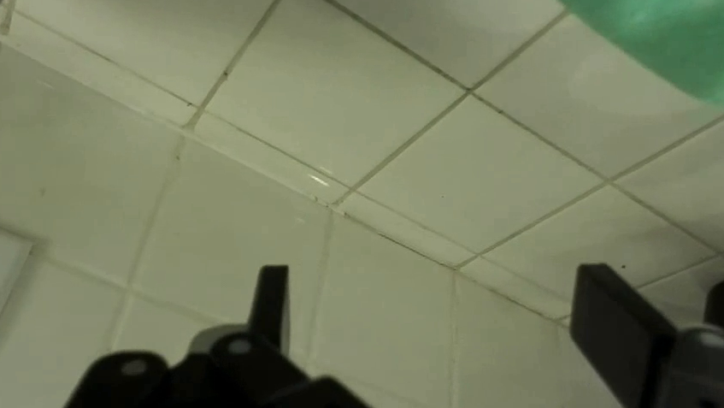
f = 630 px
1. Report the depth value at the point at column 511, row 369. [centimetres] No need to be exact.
About 46cm.
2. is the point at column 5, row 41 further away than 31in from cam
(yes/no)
No.
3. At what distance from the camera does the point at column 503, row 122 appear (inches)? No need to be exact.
About 14in.
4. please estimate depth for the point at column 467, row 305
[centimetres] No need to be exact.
About 46cm.
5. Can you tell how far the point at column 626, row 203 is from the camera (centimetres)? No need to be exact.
About 39cm.
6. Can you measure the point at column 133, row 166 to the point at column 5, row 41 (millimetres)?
About 96mm.
